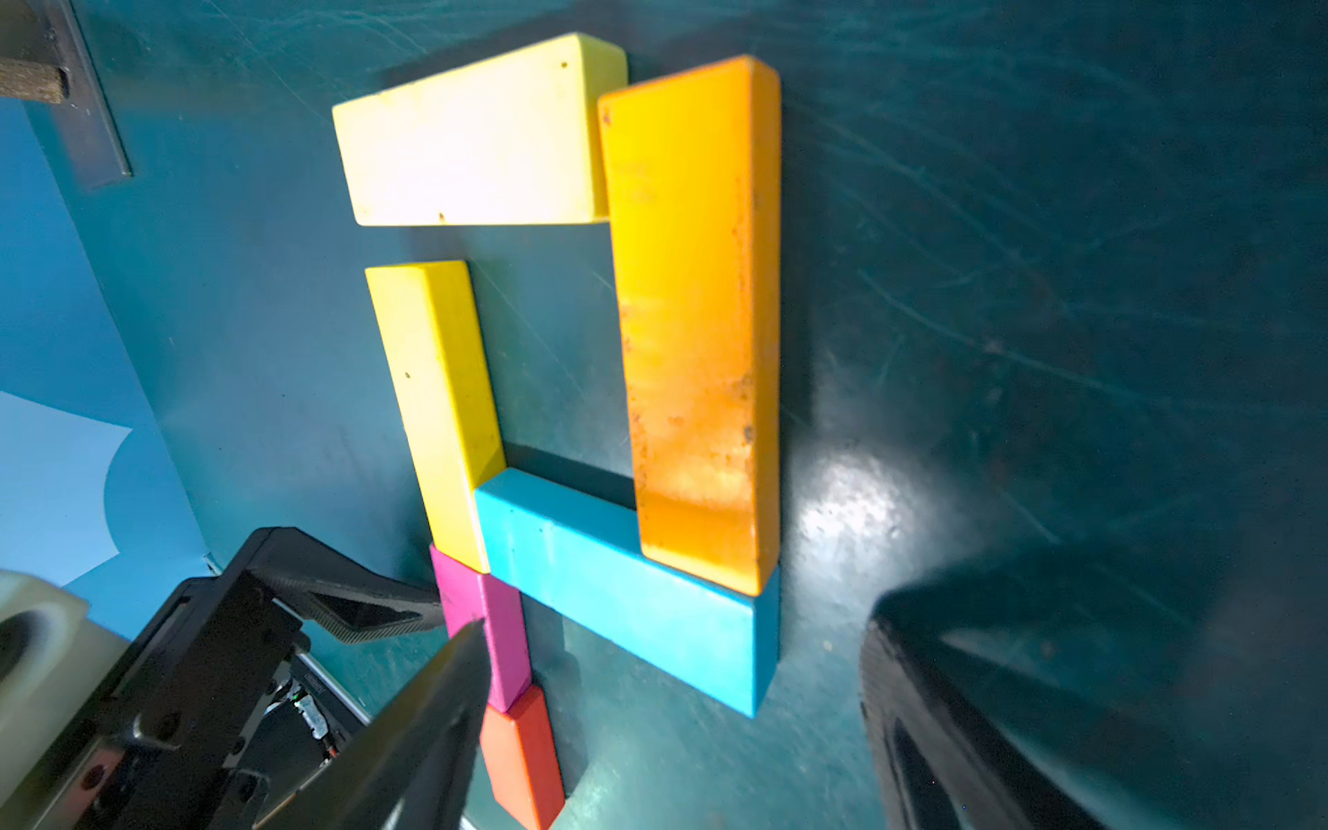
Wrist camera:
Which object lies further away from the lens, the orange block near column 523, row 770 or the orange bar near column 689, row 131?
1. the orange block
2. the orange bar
1
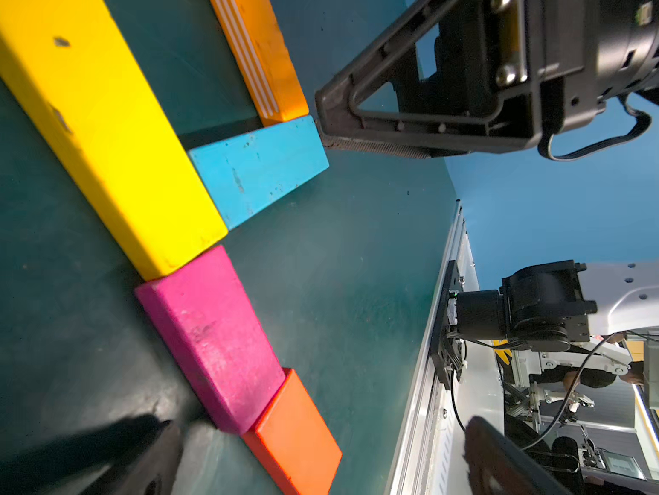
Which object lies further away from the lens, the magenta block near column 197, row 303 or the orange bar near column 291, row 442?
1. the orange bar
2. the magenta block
1
